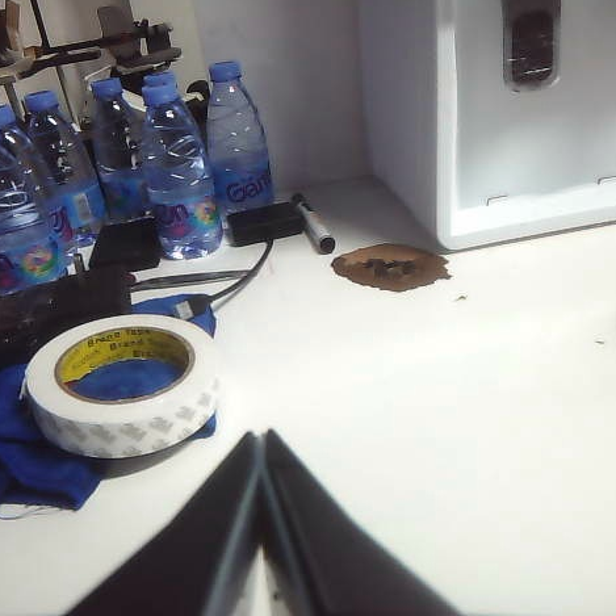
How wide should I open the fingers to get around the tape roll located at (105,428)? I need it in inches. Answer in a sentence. The true width of the tape roll located at (105,428) is 4.4 inches.
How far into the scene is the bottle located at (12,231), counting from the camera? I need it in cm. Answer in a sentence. The range from the camera to the bottle located at (12,231) is 53.7 centimeters.
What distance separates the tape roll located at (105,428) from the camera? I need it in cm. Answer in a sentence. From the viewpoint of this photo, the tape roll located at (105,428) is 33.1 centimeters away.
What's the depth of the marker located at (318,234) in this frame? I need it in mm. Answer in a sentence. In camera coordinates, the marker located at (318,234) has a depth of 580 millimeters.
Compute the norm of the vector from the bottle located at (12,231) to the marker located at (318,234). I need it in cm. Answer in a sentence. The 3D distance between the bottle located at (12,231) and the marker located at (318,234) comes to 28.2 centimeters.
